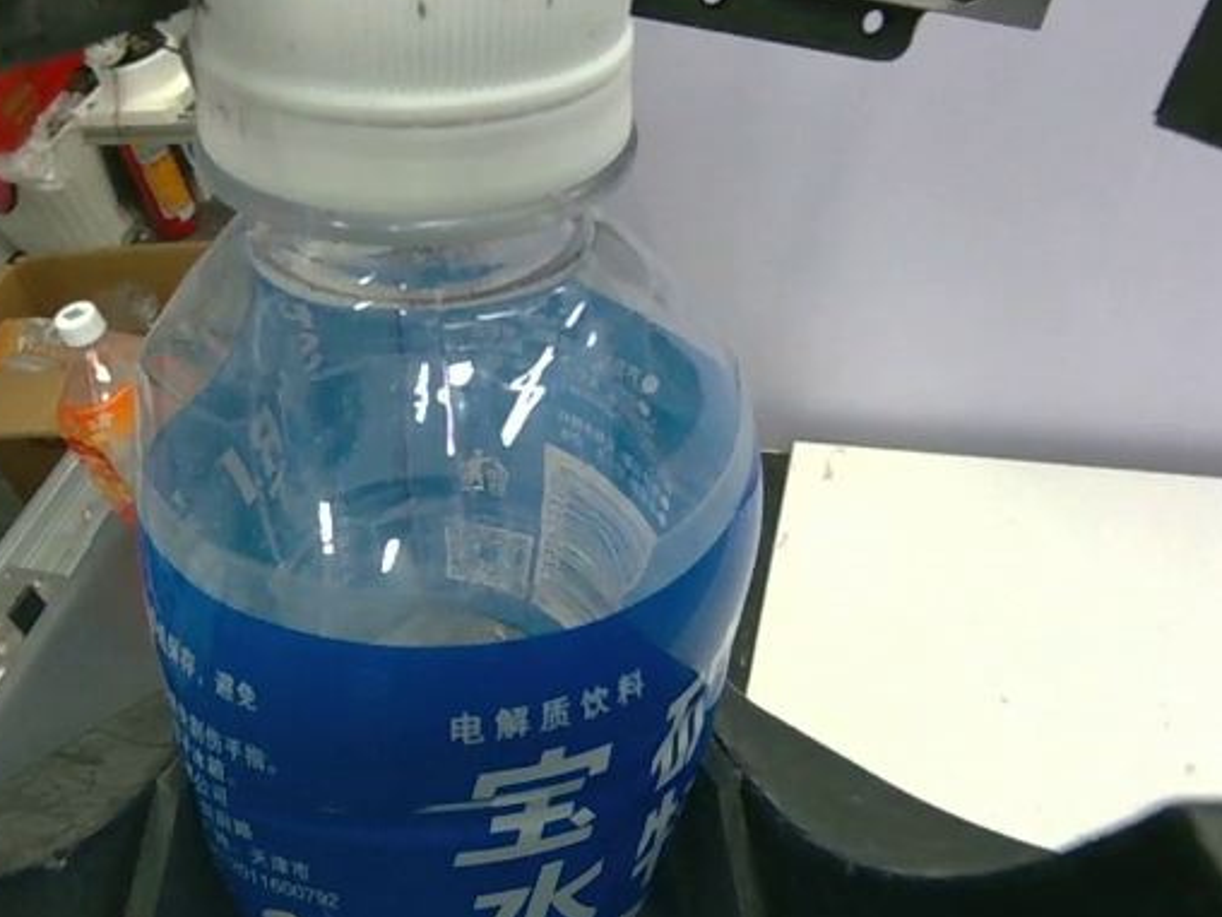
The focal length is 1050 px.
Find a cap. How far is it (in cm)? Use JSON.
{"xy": [410, 58], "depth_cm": 6.6}
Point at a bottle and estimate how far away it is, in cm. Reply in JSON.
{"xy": [451, 475], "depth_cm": 7.6}
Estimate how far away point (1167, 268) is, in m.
0.612
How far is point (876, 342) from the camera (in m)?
0.719
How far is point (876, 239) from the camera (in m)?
0.661
